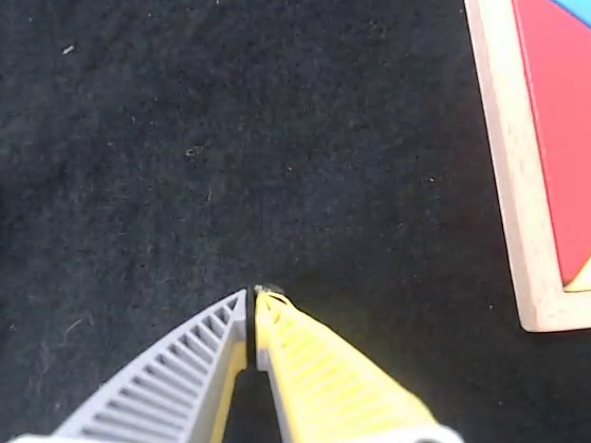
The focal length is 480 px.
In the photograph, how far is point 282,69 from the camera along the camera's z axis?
149 millimetres

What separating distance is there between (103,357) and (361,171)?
0.303 feet

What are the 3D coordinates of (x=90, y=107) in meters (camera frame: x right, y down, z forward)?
(-0.062, -0.035, 0.144)

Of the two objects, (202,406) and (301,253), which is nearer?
(202,406)

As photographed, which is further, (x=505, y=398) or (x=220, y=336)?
(x=505, y=398)

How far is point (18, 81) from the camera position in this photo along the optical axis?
5.61 inches

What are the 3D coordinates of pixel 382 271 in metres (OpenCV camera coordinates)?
(0.025, 0.015, 0.142)

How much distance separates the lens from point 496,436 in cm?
13.8

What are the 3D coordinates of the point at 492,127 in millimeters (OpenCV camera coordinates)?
(59, -28, 147)

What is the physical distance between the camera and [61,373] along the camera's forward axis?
134mm

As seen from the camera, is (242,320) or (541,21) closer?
(242,320)

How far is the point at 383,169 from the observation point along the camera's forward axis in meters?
0.146

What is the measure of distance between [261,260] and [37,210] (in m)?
0.067

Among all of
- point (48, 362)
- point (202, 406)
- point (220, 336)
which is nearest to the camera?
point (202, 406)

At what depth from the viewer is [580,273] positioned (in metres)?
0.140

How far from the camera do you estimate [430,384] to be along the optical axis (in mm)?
139

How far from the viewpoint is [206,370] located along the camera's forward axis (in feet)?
0.316

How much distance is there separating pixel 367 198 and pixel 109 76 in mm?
87

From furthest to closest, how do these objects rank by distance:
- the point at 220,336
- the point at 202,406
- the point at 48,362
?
the point at 48,362, the point at 220,336, the point at 202,406

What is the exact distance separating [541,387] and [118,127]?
0.473 ft

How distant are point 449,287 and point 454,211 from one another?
0.073 ft

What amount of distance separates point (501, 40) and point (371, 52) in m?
0.038

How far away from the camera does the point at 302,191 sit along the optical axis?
144 mm
